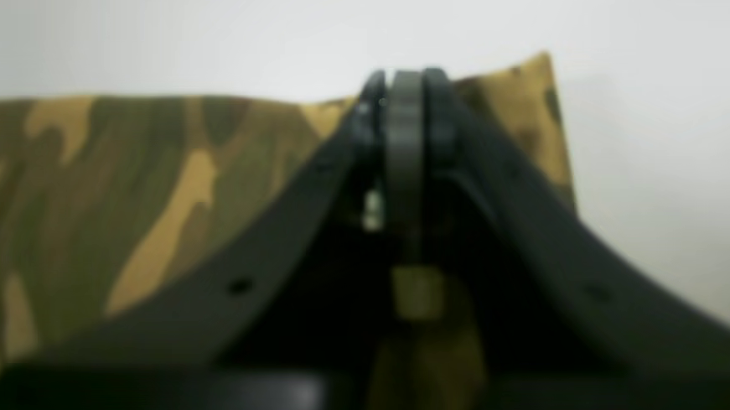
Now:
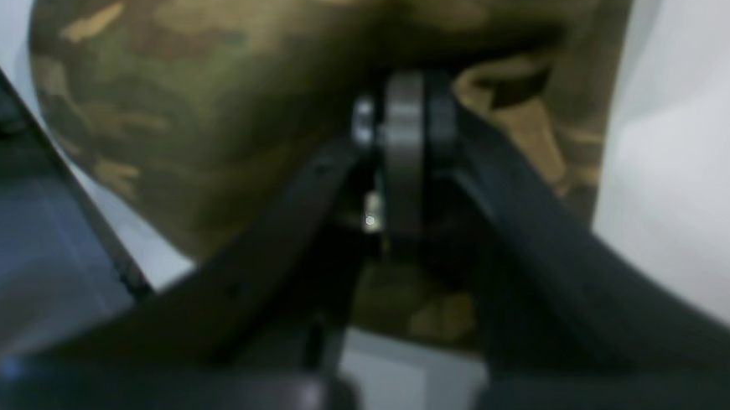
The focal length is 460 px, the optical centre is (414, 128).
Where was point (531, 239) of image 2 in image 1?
on the gripper
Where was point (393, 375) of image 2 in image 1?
out of view
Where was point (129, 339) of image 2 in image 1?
on the gripper
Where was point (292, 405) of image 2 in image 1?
on the gripper
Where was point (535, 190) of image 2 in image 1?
on the gripper
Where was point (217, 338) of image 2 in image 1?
on the gripper
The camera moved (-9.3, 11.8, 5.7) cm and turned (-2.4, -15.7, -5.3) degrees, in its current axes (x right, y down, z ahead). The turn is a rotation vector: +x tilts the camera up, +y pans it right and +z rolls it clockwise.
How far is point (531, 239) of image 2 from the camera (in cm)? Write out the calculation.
In image 1: it moves with the camera, so can't triangulate
Depth by eye ≈ 6.5 cm
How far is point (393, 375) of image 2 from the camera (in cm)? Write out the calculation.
In image 1: out of view, so can't triangulate
Depth by eye ≈ 14.3 cm
